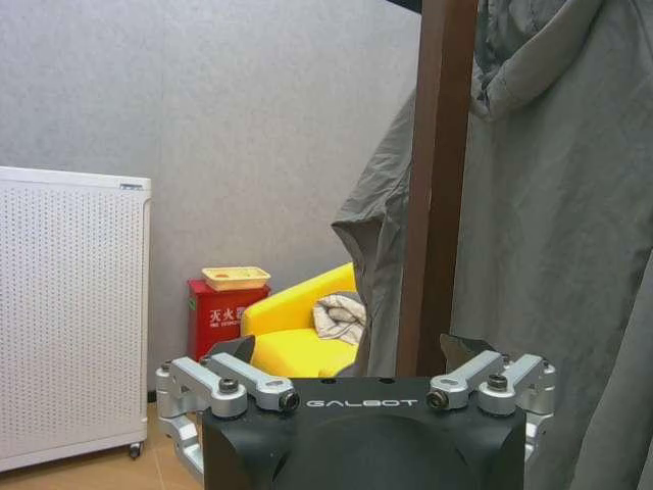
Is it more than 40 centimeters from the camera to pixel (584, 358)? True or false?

False.

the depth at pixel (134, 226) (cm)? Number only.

124.4

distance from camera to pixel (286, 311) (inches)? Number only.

64.7

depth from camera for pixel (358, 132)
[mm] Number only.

2052

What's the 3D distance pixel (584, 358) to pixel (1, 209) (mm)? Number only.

1407

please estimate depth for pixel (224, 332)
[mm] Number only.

1657

